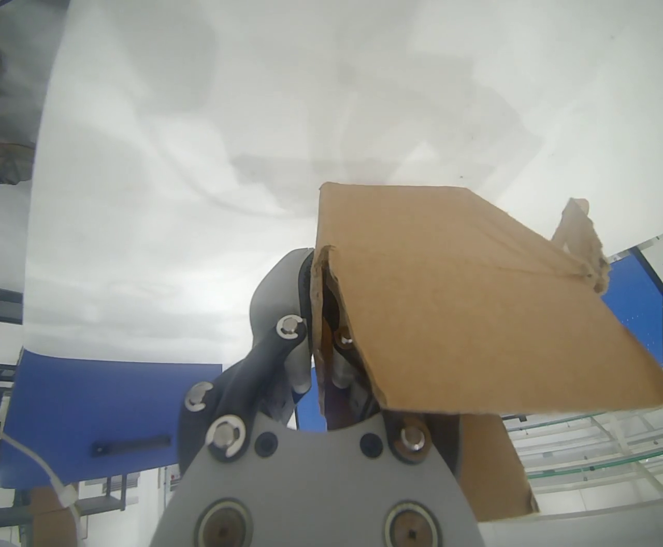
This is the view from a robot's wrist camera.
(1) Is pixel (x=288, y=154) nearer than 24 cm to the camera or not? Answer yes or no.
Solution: yes
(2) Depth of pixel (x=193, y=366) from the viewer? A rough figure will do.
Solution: 63 cm
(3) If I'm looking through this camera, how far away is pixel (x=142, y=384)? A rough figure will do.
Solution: 52 cm
